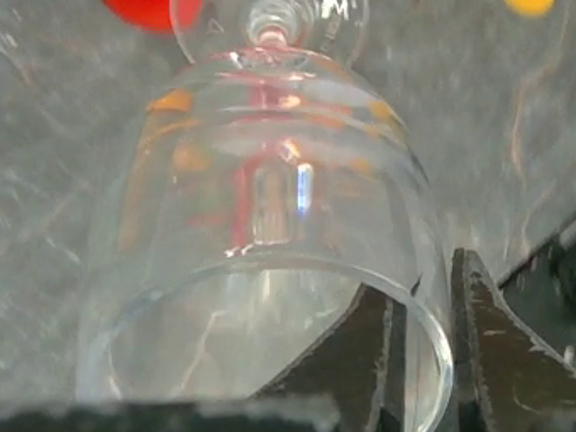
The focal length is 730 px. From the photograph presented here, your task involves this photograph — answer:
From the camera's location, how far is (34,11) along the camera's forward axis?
1.466ft

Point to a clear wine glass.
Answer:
(263,187)

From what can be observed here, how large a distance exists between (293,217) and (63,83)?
0.36 metres

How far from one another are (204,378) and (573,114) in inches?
21.49

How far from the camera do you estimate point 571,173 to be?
1.943 ft

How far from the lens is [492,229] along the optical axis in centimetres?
55.1

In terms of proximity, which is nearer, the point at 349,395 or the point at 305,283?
the point at 349,395

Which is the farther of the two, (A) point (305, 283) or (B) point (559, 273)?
(B) point (559, 273)

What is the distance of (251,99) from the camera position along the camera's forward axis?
139 mm

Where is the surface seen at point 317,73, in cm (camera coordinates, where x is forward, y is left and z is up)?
(14.6, -0.6, 2.8)

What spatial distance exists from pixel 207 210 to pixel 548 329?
497mm

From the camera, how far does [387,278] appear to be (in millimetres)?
113

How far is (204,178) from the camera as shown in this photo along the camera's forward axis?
0.407 ft

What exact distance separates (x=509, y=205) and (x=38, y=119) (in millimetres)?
335

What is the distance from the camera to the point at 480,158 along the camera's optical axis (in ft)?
1.82

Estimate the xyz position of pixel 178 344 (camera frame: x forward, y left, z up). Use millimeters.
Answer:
(134, 18, -22)

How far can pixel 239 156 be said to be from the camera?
4.97 inches

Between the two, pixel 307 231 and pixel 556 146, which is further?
pixel 556 146
